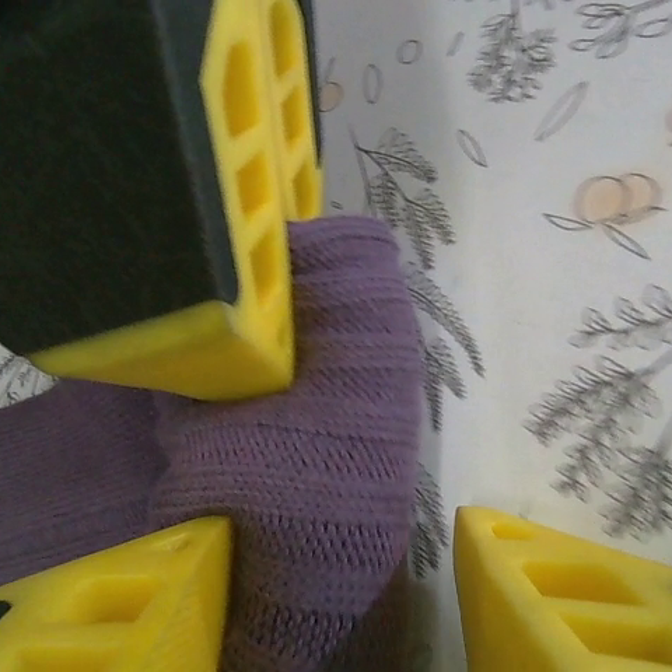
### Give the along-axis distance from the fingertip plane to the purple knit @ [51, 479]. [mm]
46 mm.

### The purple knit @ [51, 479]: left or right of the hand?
Confirmed: left.

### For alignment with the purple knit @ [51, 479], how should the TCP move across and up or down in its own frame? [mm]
The gripper should go 78 mm left and 27 mm down.

